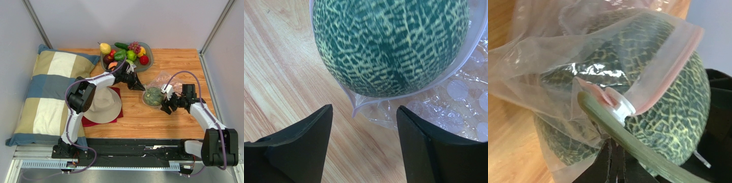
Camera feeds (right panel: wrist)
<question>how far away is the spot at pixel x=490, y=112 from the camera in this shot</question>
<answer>18.7cm</answer>
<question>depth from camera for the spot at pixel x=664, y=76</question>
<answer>14.8cm</answer>
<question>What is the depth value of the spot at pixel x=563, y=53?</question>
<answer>15.6cm</answer>
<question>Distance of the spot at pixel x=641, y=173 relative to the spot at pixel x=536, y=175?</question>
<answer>21.3cm</answer>
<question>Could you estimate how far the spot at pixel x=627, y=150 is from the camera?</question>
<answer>12.2cm</answer>
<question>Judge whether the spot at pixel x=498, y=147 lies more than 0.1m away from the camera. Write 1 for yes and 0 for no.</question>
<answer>1</answer>
